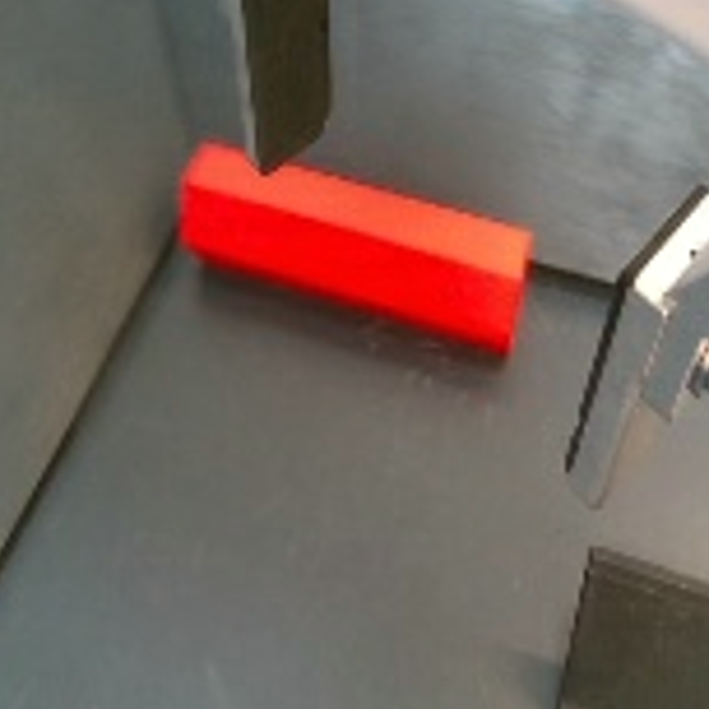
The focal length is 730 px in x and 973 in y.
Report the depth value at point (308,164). 13.9 in
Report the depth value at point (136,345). 12.8 in
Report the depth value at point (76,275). 12.2 in
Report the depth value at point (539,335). 12.6 in
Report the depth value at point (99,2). 13.4 in
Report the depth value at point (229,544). 10.8 in
